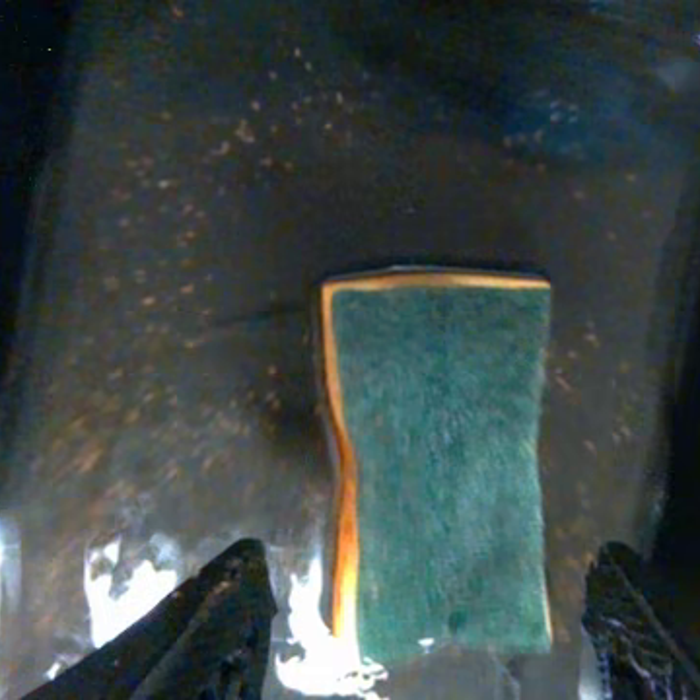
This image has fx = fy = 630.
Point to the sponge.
(x=442, y=457)
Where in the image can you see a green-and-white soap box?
This image doesn't seem to have a green-and-white soap box in it.
